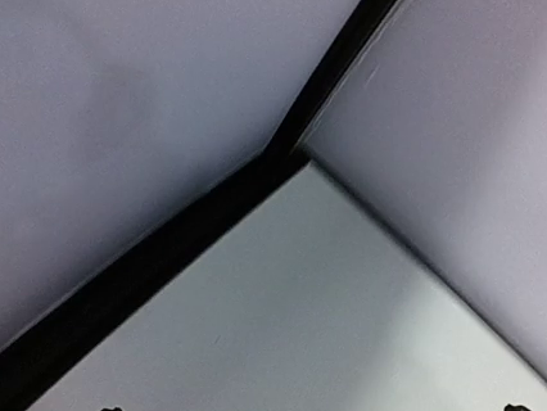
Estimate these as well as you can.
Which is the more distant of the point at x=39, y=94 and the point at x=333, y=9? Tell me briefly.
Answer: The point at x=333, y=9 is deeper.
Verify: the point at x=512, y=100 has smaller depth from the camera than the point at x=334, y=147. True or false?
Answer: true
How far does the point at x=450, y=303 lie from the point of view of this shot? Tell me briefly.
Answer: About 23.3 inches.
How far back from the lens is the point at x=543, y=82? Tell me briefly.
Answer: That's 16.6 inches.
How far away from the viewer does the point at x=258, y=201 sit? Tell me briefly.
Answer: Around 22.3 inches.
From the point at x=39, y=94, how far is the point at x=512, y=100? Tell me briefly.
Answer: Best guess: 19.0 inches.
